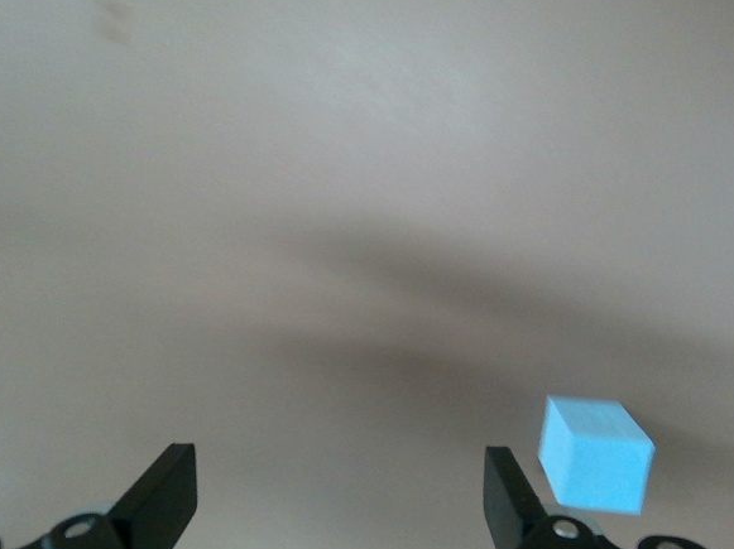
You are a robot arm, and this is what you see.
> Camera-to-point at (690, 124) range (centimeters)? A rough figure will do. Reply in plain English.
The distance from the camera to the point at (690, 124) is 36 cm.
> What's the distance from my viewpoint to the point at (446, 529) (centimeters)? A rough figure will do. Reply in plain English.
From the lens, the point at (446, 529) is about 46 cm away.
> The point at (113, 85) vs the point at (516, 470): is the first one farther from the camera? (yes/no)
yes
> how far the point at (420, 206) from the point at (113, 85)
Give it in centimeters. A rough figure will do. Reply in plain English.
The distance of the point at (420, 206) from the point at (113, 85) is about 26 cm.
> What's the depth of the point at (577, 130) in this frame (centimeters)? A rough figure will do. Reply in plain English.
The point at (577, 130) is at a depth of 36 cm.
